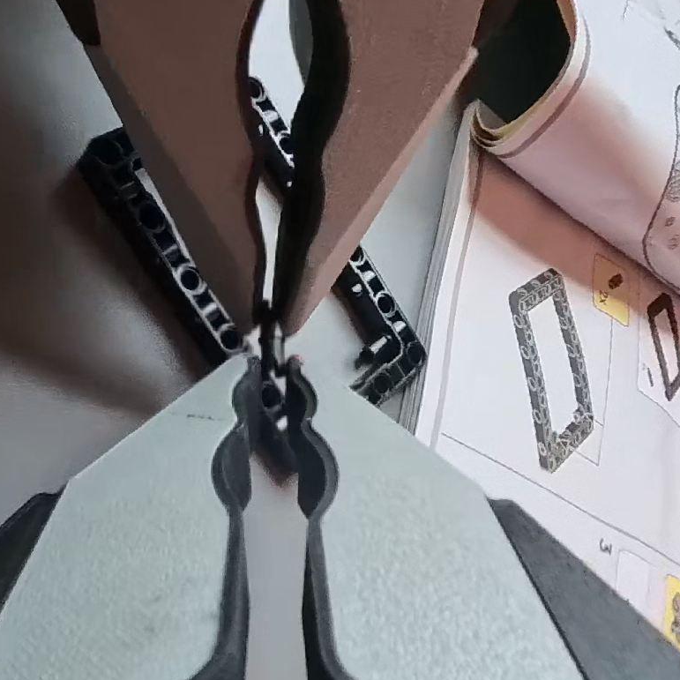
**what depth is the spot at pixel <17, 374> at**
The camera is 137 mm from the spot at pixel <17, 374>.

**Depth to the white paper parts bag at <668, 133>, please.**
Roughly 238 mm from the viewpoint.

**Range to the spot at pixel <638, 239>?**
It's 254 mm away.

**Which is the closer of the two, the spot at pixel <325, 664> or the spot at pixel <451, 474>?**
The spot at pixel <325, 664> sits closer.

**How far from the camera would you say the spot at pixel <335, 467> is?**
The depth is 101 mm.

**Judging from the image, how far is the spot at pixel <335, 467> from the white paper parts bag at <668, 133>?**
Roughly 186 mm in a straight line.

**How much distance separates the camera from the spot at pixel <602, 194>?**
The camera is 238 mm from the spot at pixel <602, 194>.

